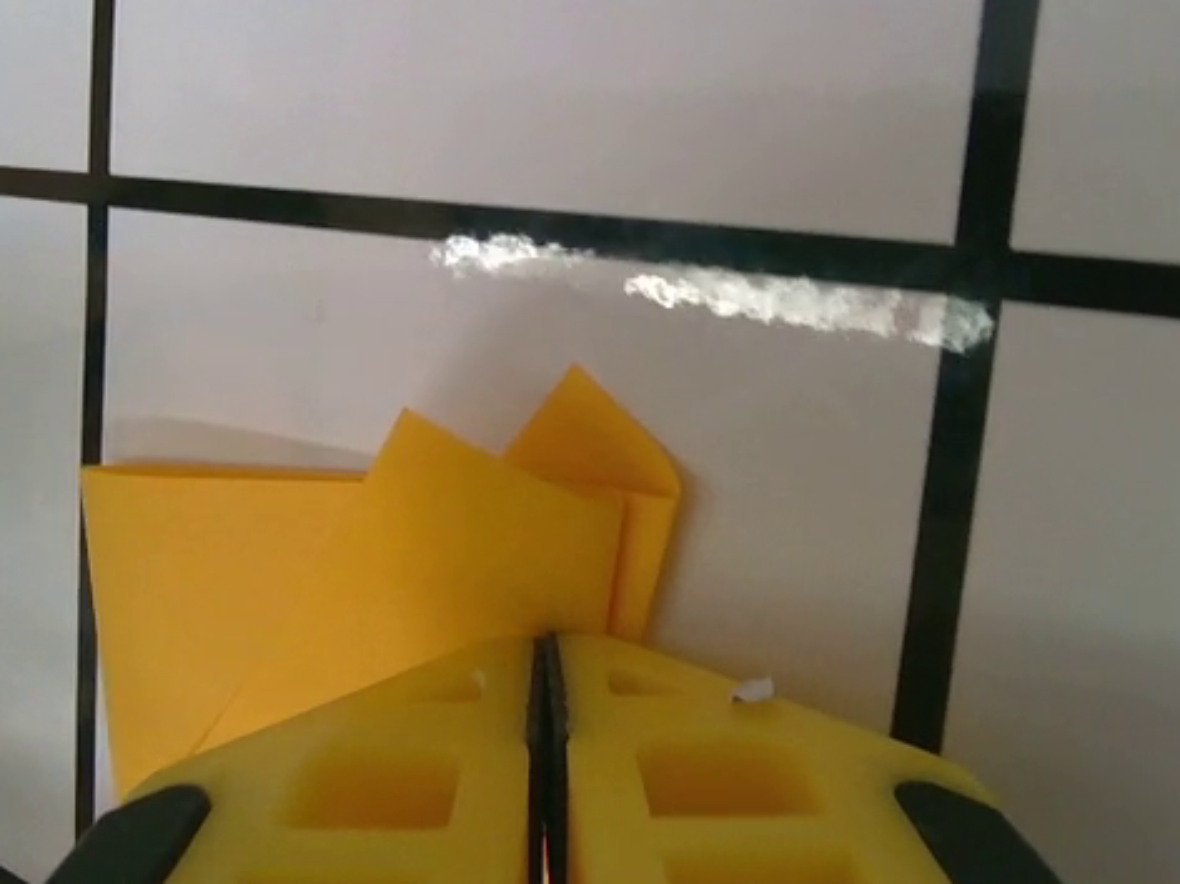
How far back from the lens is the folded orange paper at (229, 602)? approximately 11 cm
